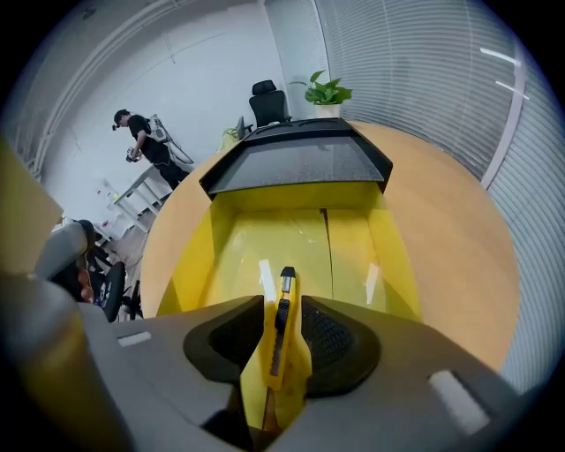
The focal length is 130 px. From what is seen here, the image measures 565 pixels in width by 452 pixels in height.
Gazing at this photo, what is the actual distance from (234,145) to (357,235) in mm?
626

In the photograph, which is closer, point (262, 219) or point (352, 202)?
point (352, 202)

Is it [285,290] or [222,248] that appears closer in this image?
[285,290]

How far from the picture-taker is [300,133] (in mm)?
195

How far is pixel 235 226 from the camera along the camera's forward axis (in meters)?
0.182

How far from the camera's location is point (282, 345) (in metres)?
0.091

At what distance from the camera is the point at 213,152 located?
188.5 centimetres

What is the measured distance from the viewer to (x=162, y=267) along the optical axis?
170 mm

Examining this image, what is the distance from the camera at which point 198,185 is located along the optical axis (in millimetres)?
326

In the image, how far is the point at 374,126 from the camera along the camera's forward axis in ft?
1.434

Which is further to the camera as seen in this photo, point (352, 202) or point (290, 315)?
point (352, 202)

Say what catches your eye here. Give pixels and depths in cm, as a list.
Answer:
- utility knife [280, 333]: 9.7 cm

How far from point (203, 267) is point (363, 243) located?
0.582ft

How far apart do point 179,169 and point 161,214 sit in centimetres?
232.4

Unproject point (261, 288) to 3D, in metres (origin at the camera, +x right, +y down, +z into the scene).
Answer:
(-0.021, 0.060, 0.124)

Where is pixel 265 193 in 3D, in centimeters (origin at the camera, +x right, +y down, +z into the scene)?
(-2.1, -3.9, 15.3)

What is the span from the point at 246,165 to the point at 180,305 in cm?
18.5

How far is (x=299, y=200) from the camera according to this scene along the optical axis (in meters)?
0.157
